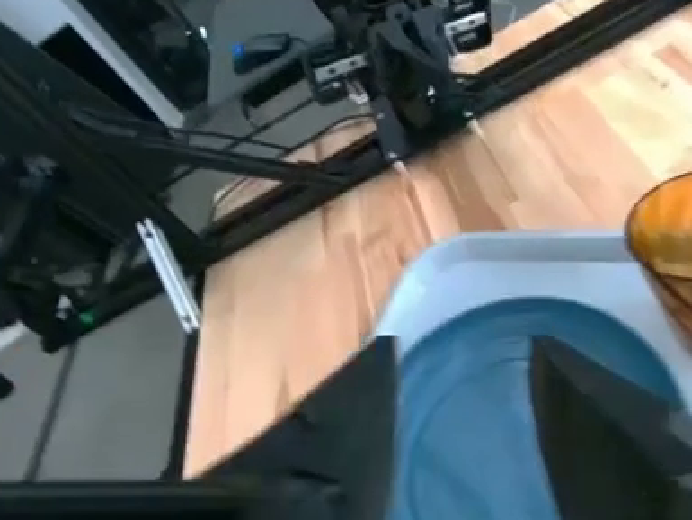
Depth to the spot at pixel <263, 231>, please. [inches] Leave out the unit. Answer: 32.1
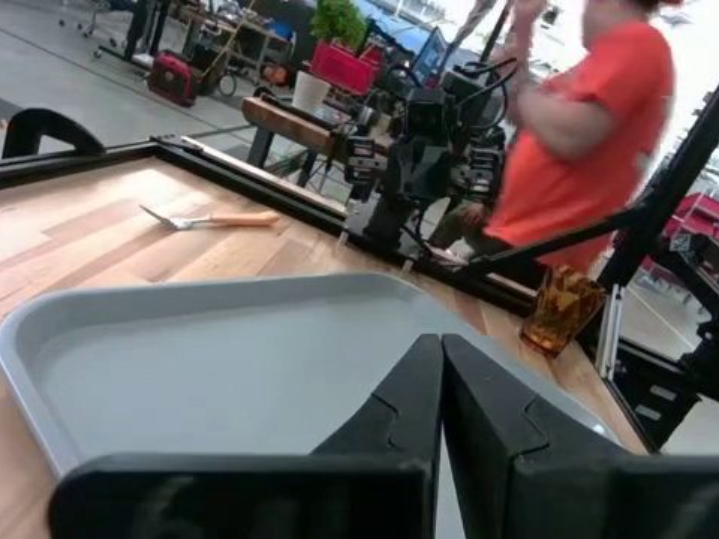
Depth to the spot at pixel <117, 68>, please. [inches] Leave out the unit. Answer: 205.9
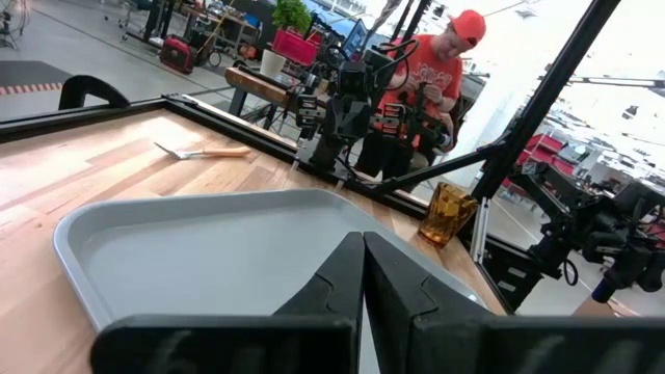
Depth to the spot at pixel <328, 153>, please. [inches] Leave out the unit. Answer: 29.3
